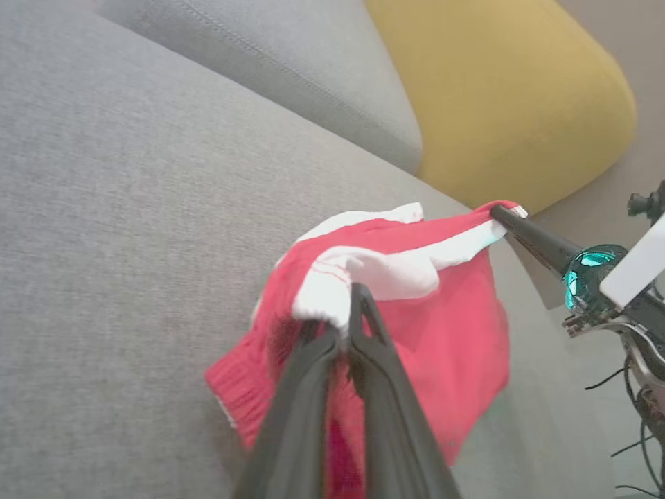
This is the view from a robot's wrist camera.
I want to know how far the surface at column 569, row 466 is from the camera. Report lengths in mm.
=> Approx. 344 mm.
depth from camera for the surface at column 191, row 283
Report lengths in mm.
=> Approx. 168 mm.
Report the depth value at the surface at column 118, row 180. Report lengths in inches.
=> Approx. 6.8 in.
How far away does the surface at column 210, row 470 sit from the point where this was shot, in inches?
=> Approx. 5.2 in.
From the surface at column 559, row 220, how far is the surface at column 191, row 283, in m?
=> Approx. 0.905 m.
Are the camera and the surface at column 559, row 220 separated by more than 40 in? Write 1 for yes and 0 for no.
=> 0
